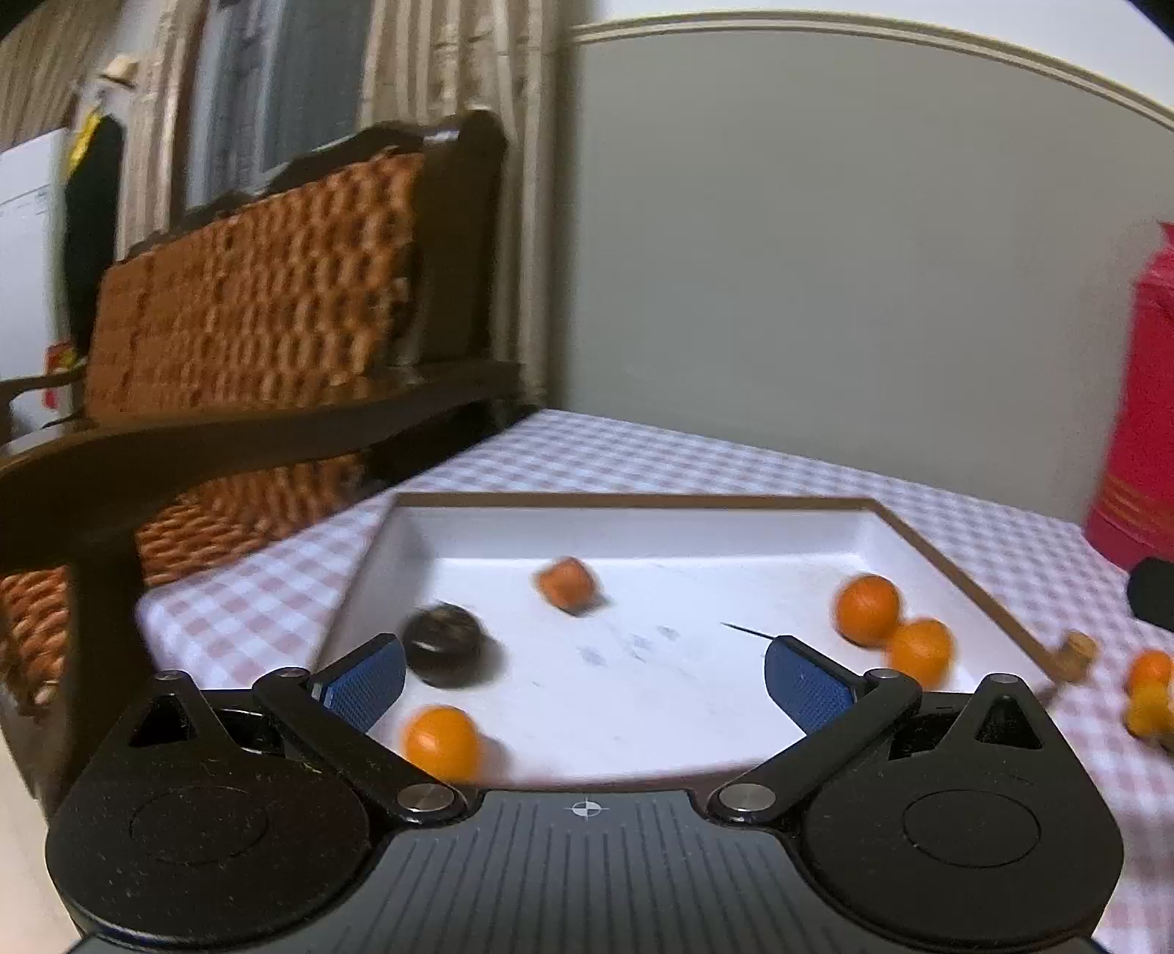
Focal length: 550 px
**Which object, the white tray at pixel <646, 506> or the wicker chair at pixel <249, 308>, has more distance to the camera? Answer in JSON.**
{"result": "wicker chair"}

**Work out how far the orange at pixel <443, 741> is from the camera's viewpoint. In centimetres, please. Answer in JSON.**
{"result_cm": 18}

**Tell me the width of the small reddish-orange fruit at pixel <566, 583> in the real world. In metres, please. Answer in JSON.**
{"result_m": 0.03}

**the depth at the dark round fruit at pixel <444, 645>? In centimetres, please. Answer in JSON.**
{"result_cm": 23}

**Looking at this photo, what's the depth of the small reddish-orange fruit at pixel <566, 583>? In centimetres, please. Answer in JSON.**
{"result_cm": 28}

